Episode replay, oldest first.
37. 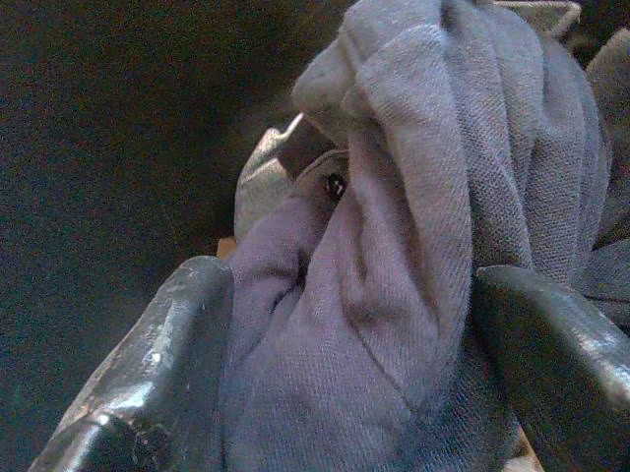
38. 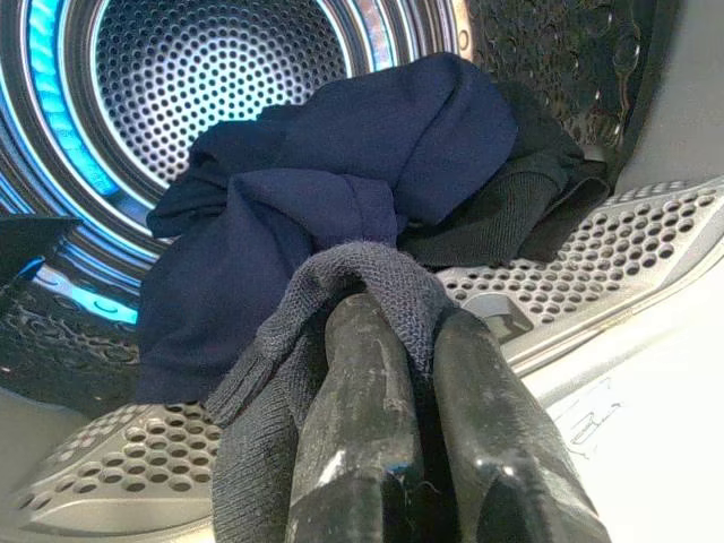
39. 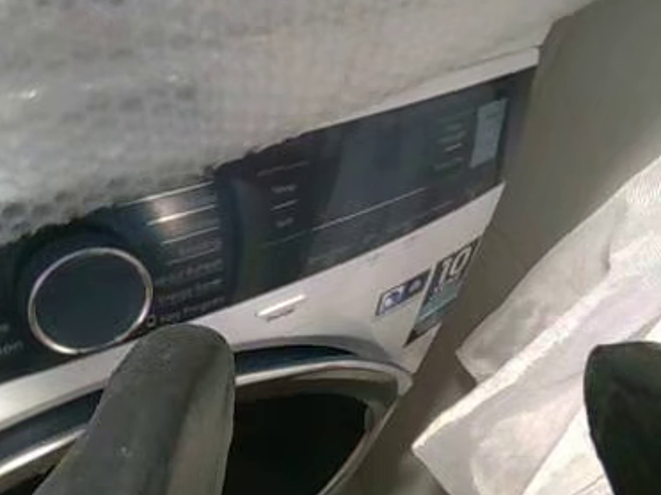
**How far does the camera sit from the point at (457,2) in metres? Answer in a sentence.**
I'd estimate 0.281 meters.

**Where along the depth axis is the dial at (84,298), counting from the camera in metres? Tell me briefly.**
About 0.282 meters.

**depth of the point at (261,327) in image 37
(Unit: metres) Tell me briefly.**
Somewhere near 0.111 meters.

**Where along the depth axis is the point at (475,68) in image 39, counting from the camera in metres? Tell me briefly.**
Around 0.382 meters.

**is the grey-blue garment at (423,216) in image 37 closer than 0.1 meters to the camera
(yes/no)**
Yes

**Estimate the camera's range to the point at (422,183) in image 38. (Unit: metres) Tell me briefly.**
Depth: 0.220 meters.

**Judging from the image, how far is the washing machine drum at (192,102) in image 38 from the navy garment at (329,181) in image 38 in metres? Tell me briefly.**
0.490 meters or so.

